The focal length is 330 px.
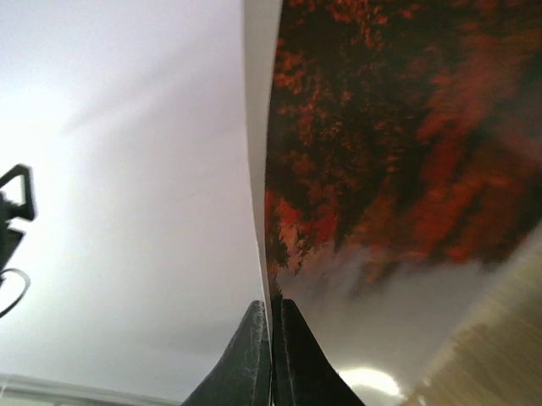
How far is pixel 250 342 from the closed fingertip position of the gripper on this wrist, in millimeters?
28

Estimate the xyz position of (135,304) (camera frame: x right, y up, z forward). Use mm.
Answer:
(-321, -235, 776)

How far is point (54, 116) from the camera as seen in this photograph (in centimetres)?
63.4

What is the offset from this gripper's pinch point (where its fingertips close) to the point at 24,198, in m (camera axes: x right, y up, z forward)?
(-0.320, 0.041, 0.326)

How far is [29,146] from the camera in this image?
63.9 cm

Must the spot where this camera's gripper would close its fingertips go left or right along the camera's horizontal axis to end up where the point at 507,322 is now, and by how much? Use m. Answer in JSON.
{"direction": "right", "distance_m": 0.209}

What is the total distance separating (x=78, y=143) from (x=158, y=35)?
0.872 feet

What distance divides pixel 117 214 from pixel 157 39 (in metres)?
0.37

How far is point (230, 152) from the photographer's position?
2.397 ft

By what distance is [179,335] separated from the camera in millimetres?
827

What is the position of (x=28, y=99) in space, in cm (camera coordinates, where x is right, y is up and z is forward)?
(-45.9, 19.8, 61.6)

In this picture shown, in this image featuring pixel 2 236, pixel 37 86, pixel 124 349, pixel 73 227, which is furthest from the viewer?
pixel 124 349

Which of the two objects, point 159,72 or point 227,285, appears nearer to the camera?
point 159,72

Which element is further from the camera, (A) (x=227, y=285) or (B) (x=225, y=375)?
(A) (x=227, y=285)

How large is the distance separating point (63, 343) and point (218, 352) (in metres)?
0.36

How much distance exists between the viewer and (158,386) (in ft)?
2.82

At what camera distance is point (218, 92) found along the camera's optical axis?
0.69 m

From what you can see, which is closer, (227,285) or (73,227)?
(73,227)

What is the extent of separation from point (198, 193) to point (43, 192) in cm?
30.9

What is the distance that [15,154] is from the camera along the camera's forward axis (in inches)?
25.09

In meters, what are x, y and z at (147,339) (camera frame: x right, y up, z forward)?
(-0.307, -0.334, 0.811)

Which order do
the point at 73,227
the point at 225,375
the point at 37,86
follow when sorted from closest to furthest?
the point at 225,375, the point at 37,86, the point at 73,227

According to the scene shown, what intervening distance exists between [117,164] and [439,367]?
655 mm

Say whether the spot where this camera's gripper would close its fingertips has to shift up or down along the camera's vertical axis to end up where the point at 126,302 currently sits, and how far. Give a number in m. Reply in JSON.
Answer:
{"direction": "down", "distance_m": 0.196}

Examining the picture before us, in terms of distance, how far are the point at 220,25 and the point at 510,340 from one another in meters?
0.68

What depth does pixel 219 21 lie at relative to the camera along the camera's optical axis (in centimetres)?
65.4

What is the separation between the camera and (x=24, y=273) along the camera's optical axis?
702 millimetres
